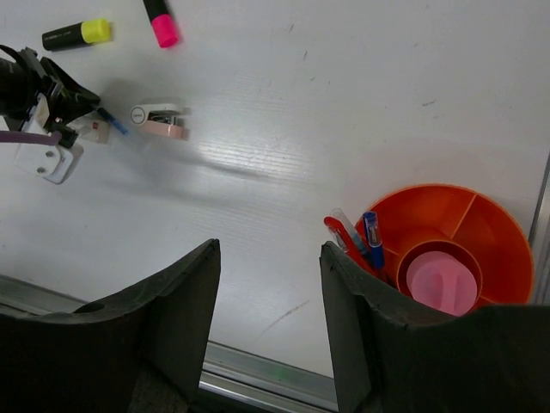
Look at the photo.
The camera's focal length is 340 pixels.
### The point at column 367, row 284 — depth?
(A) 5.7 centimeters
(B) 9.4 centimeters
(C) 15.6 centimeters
B

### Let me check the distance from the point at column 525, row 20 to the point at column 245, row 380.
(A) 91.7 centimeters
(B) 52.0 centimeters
B

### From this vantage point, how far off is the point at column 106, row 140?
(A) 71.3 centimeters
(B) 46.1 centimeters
B

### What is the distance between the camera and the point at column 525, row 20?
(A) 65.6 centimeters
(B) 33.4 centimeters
B

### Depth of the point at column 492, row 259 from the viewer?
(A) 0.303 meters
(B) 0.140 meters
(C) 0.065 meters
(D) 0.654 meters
A

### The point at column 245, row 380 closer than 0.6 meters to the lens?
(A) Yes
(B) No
A

